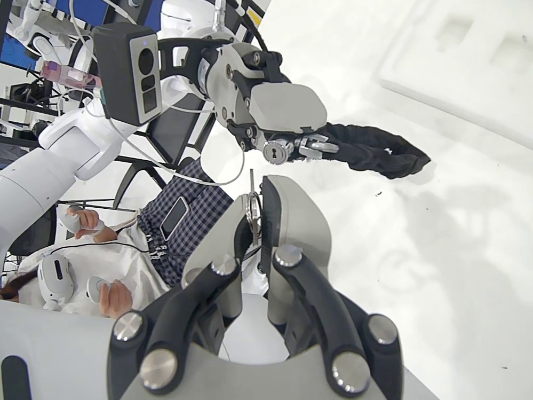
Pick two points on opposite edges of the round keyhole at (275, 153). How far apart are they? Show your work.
Physical size ≈ 1.8 cm
Opposite edges: (265, 144), (284, 162)
Size in the image = √((284 - 265)² + (162 - 144)²) = 26 px
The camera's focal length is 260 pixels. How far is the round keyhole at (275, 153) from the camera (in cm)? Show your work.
Depth = focal length × physical size / size in the image = 260 × 1.8 / 26 = 18.0 cm
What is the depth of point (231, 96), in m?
0.228
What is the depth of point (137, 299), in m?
0.809
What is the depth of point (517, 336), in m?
0.322
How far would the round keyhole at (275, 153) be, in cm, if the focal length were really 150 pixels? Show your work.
Depth = focal length × physical size / size in the image = 150 × 1.8 / 26 = 10.4 cm
